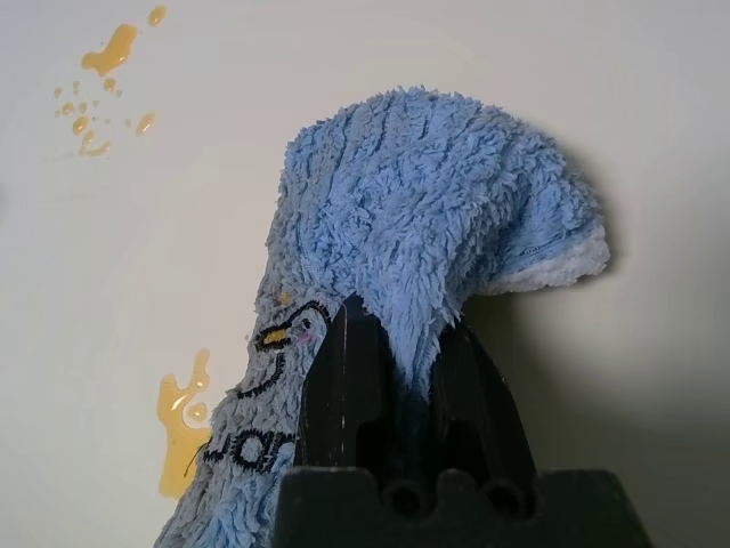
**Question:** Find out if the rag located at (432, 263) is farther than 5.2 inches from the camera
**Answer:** No.

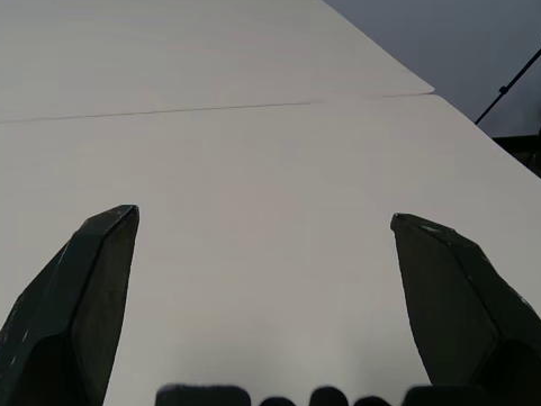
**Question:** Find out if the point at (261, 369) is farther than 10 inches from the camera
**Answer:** No.

